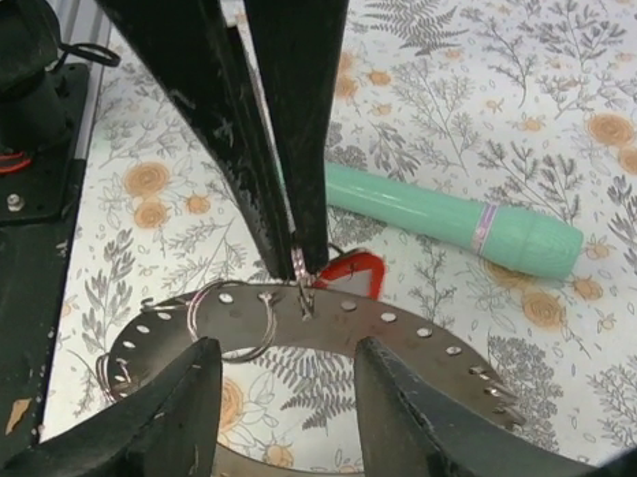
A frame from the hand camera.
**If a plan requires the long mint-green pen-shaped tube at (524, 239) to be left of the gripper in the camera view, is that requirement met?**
no

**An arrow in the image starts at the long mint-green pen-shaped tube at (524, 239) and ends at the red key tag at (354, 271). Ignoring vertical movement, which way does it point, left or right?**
left

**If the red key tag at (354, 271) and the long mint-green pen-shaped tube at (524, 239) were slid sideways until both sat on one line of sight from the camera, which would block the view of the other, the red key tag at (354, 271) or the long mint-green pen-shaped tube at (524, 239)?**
the red key tag

